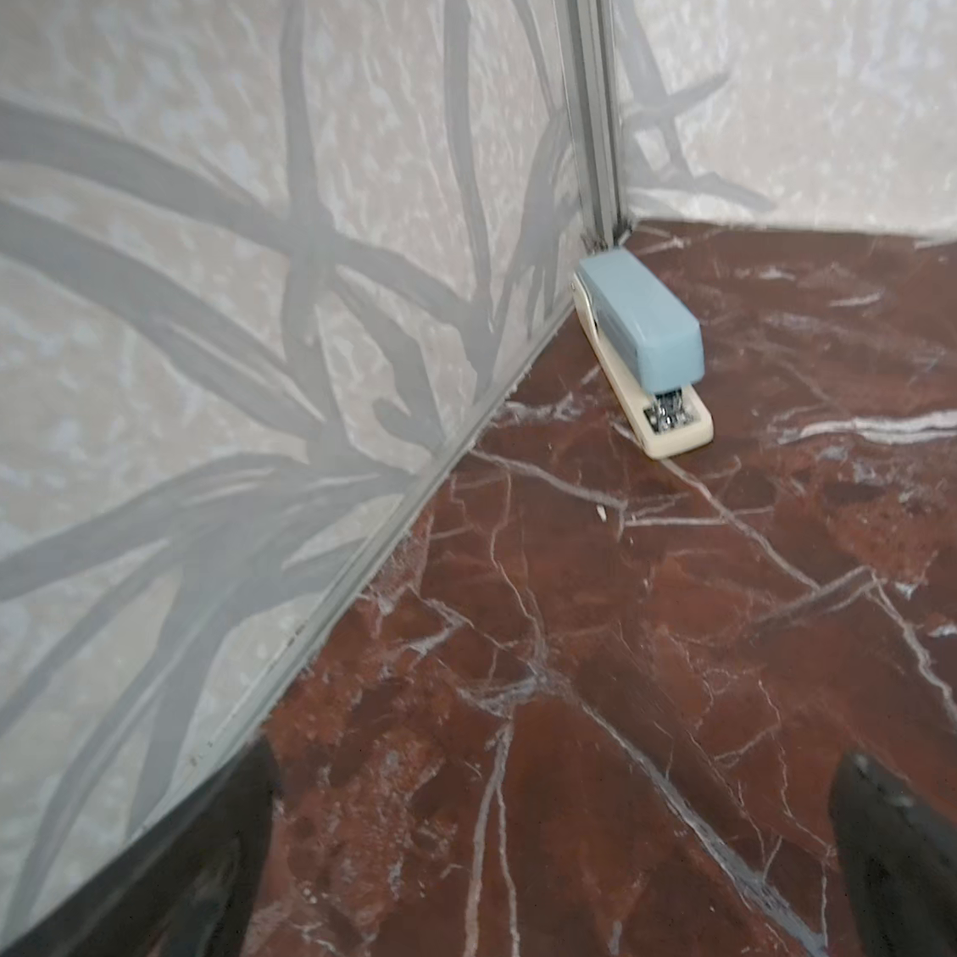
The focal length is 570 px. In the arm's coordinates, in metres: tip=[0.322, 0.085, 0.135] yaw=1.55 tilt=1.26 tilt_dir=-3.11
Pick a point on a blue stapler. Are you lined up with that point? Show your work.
Blue stapler: pixel (646, 342)
Where the gripper would land if it went straight down: (612, 931)
Gap right in the picture ≈ 0.042 m
Gap up in the picture ≈ 0.207 m
Picture right, in the arm's axes = (cos(yaw), sin(yaw)) = (cos(1.55), sin(1.55)) = (0.021, 1.000)
Picture up, in the arm's axes = (-sin(yaw), cos(yaw)) = (-1.000, 0.021)
Move = gap right · picture right + gap up · picture up = 0.042 · (0.021, 1.000) + 0.207 · (-1.000, 0.021) = (-0.206, 0.046) m
Goal = tip + move = (0.322, 0.085) + (-0.206, 0.046) = (0.116, 0.131) m
Distance to move = √((-0.206)² + 0.046²) = 0.211 m
Lined up (within 0.02 m)? 0.211 ≥ 0.02, so no
